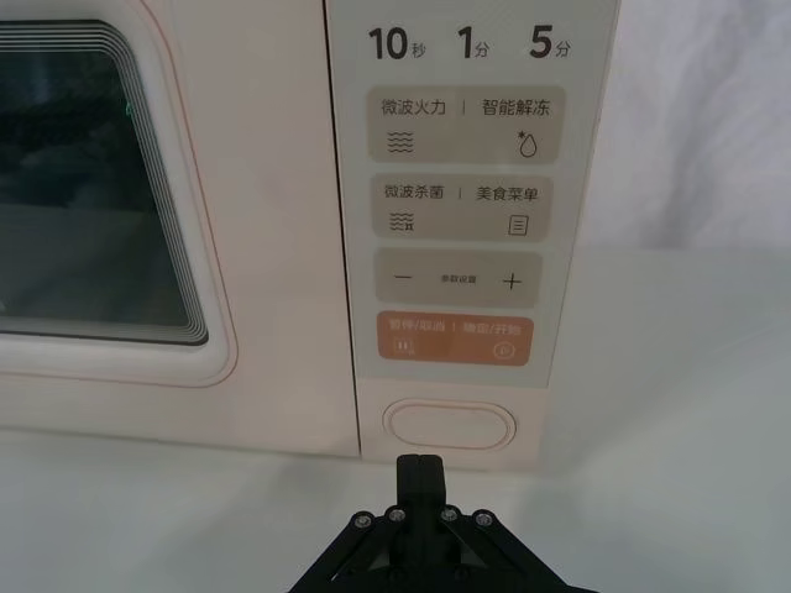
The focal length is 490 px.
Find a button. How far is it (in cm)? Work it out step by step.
Location: (415, 277)
Edge pixels: (375, 276), (540, 281)
Size in the image = sqrt((540 - 375)**2 + (281 - 276)**2) = 165 px
True size ~ 5.8 cm
Distance from the camera = focal length * true size / size in the image = 490 * 5.8 / 165 = 17.2 cm
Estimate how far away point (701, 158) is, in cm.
47.7
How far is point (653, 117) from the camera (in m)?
0.46
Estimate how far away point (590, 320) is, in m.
0.35
